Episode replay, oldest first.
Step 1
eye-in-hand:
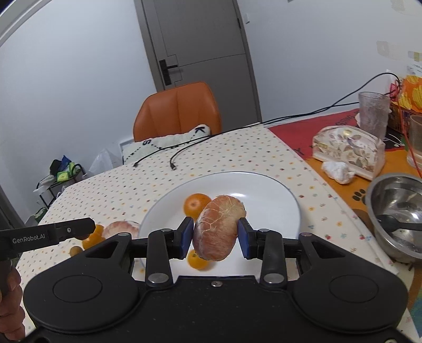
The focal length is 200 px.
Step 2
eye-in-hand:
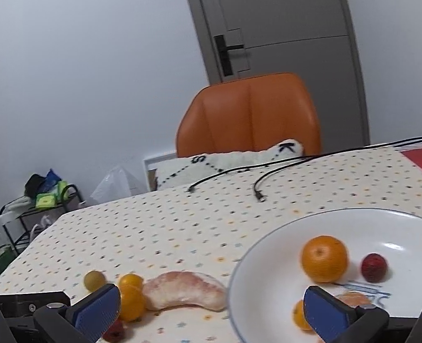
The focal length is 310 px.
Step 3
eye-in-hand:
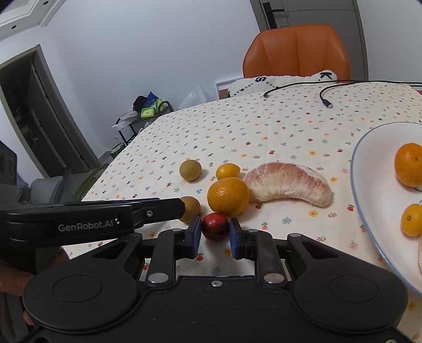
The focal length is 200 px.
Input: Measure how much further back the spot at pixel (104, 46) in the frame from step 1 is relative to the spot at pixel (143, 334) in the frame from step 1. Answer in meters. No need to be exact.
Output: 1.22 m
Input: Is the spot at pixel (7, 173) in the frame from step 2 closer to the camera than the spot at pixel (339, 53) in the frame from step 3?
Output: Nope
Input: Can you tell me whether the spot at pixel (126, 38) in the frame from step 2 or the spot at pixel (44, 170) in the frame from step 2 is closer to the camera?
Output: The spot at pixel (126, 38) in the frame from step 2
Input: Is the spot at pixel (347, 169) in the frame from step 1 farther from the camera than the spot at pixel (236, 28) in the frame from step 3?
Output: Nope
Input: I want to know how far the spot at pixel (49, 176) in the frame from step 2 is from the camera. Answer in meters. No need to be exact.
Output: 1.85 m
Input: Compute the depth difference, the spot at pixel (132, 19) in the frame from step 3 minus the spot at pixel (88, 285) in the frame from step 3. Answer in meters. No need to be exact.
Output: 1.24 m
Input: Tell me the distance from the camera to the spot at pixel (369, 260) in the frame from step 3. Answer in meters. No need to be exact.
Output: 0.10 m
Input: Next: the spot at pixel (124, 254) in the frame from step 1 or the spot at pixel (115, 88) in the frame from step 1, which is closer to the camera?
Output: The spot at pixel (124, 254) in the frame from step 1
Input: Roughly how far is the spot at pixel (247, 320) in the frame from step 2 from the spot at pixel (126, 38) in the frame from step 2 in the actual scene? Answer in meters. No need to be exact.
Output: 1.78 m
